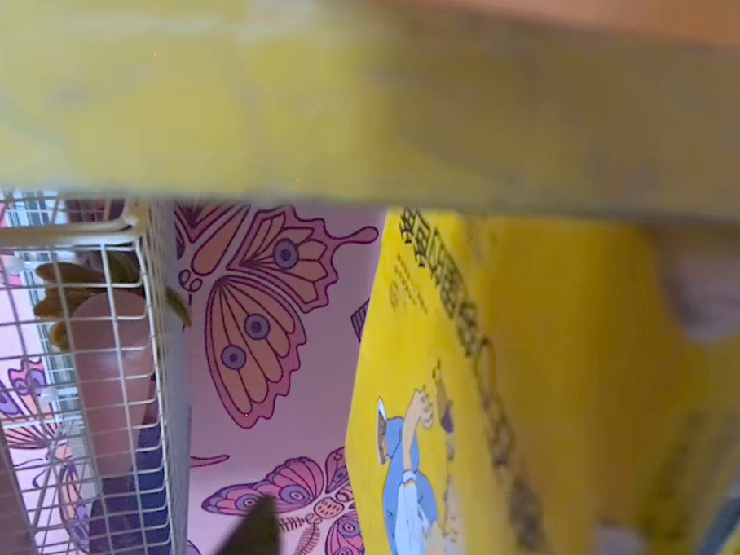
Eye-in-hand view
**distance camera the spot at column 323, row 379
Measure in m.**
0.494m

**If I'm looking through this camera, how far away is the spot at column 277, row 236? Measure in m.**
0.396m

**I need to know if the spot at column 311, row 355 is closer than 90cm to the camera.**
yes

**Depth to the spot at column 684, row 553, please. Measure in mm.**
63mm

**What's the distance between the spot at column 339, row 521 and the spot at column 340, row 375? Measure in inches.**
8.8in

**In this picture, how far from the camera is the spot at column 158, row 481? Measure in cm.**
24.5cm

